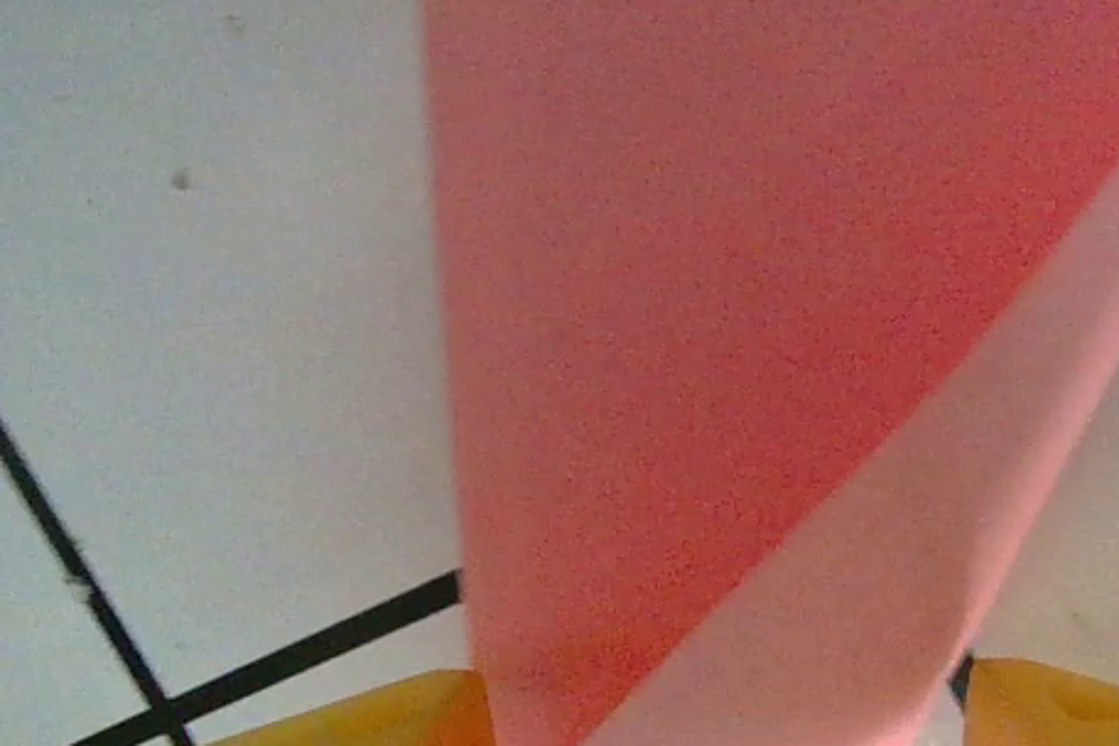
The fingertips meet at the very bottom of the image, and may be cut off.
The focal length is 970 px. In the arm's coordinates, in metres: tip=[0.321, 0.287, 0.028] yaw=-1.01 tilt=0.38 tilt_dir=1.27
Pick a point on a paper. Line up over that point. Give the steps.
Paper: at (833, 146)
Going straight down, the gripper lands at: (751, 664)
Gap right in the image ≈ 0.008 m
Gap up in the image ≈ 0.055 m
Image right, in the arm's axes = (cos(yaw), sin(yaw)) = (cos(-1.01), sin(-1.01)) = (0.532, -0.847)
Image up, in the arm's axes = (-sin(yaw), cos(yaw)) = (0.847, 0.532)
Move = gap right × image right + gap up × image up = 0.008 × (0.532, -0.847) + 0.055 × (0.847, 0.532) = (0.051, 0.022) m
Target = tip + move = (0.321, 0.287) + (0.051, 0.022) = (0.372, 0.309) m
Distance to move = √(0.051² + 0.022²) = 0.056 m
Lined up already (within 0.02 m)? 0.056 ≥ 0.02, so no
